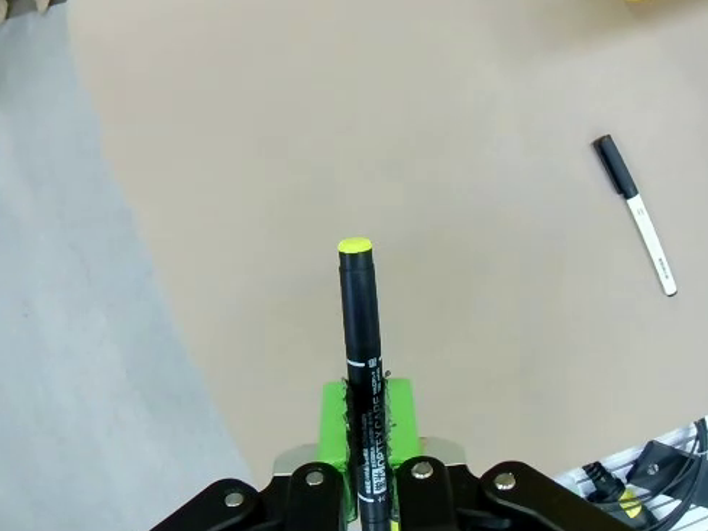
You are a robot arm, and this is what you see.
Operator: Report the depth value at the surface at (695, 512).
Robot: Roughly 55.0 cm.
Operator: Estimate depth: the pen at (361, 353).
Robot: Roughly 13.8 cm.
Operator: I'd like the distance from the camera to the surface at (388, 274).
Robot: Roughly 41.9 cm.
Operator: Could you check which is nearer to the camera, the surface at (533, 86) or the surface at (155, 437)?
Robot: The surface at (533, 86).
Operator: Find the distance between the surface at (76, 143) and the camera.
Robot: Roughly 142.7 cm.
